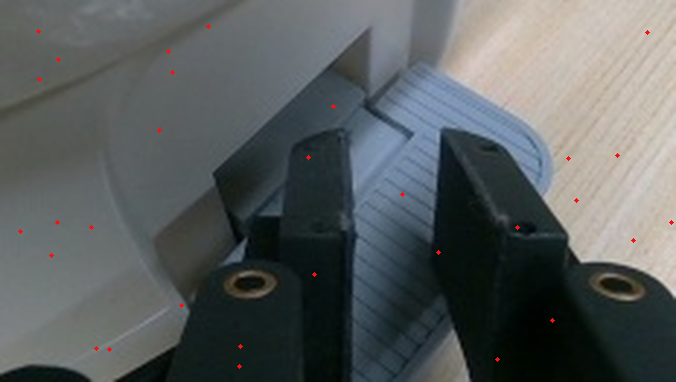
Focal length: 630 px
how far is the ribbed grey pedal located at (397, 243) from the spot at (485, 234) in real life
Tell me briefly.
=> Best guess: 31 mm.
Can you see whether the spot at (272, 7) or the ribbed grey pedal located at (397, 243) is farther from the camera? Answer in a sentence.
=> The ribbed grey pedal located at (397, 243) is deeper.
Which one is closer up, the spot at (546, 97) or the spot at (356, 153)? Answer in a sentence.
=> The spot at (356, 153) is closer.
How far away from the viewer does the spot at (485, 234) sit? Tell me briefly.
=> Depth: 76 mm.
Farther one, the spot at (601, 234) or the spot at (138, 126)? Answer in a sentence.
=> It would be the spot at (601, 234).
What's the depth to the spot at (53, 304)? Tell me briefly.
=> Estimated at 79 mm.
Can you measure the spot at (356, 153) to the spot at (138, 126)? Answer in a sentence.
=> That's roughly 53 mm.
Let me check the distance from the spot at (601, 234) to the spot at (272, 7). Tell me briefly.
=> roughly 81 mm
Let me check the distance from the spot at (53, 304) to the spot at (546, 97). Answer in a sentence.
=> It's about 111 mm.
